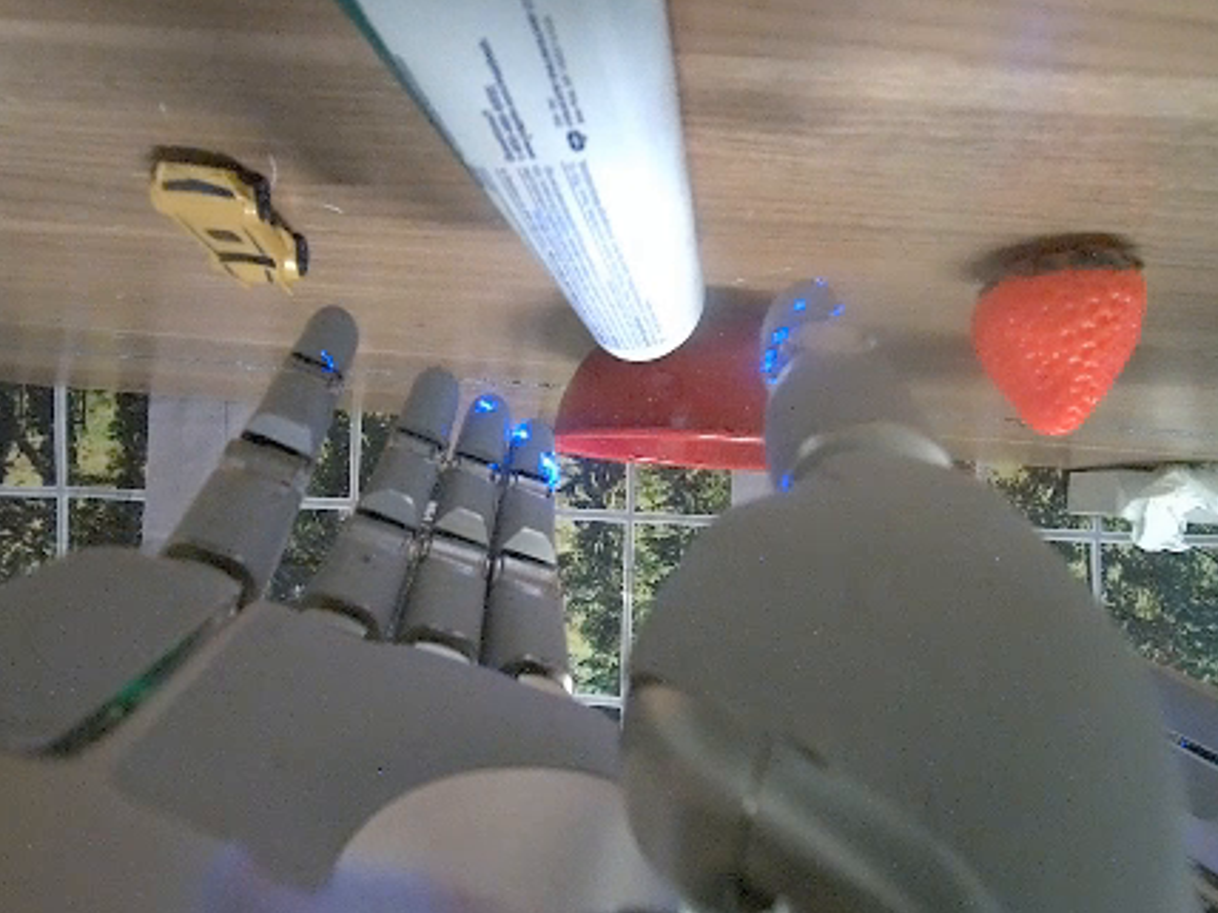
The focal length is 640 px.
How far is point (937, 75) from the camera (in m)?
0.124
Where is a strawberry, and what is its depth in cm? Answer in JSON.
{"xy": [1054, 322], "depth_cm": 18.3}
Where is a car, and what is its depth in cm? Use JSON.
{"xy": [209, 194], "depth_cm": 18.2}
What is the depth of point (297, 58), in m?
0.137
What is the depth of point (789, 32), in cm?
11.7
